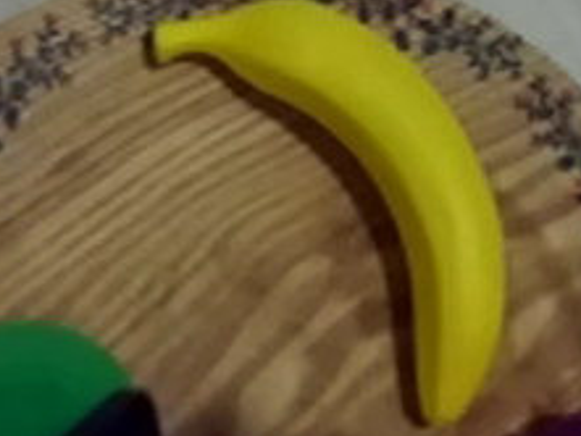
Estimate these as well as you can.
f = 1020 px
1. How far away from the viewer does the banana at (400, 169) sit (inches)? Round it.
13
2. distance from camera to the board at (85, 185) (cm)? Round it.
33
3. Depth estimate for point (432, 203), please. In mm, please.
323
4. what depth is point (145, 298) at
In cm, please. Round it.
33
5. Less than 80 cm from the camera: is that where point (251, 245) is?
yes
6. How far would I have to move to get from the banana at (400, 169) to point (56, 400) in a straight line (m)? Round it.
0.13
